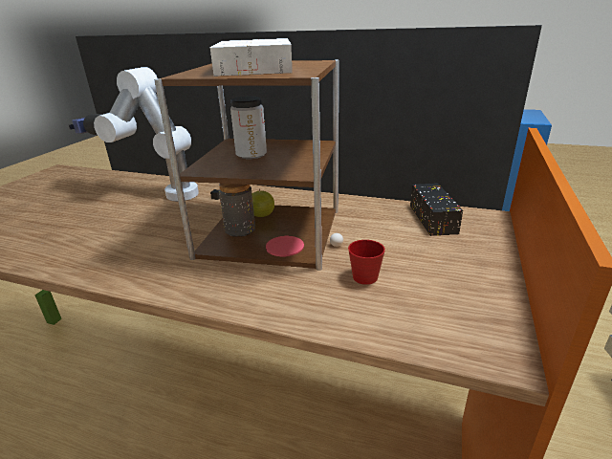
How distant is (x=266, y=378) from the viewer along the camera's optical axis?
6.118 feet

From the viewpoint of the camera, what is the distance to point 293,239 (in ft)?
3.44

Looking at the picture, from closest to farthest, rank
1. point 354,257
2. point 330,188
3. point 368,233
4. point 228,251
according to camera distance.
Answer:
point 354,257, point 228,251, point 368,233, point 330,188

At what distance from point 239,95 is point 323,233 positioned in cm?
83.0

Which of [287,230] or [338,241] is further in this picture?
[287,230]

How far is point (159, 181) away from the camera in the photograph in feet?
4.95

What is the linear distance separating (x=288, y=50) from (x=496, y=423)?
98.1 cm

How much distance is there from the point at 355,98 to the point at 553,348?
3.571ft

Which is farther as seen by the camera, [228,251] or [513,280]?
[228,251]

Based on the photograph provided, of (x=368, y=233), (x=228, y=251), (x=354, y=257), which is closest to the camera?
(x=354, y=257)

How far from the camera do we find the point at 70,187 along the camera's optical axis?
4.844 ft

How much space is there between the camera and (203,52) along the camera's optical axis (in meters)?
1.58

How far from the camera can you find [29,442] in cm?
161.8

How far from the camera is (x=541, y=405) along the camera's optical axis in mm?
655

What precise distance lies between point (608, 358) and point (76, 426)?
2400mm

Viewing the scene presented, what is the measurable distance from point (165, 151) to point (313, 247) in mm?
591

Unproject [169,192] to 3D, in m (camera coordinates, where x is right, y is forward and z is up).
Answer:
(-0.446, 1.321, 0.121)

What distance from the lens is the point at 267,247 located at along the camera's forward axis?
1.02m

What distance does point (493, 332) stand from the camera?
0.75m

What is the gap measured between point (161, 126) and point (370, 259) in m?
0.80

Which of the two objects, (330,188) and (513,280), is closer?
(513,280)

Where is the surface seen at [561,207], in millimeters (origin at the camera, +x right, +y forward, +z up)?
(438, 691, 39)

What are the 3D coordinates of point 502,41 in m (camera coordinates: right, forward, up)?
(0.607, 1.245, 0.580)
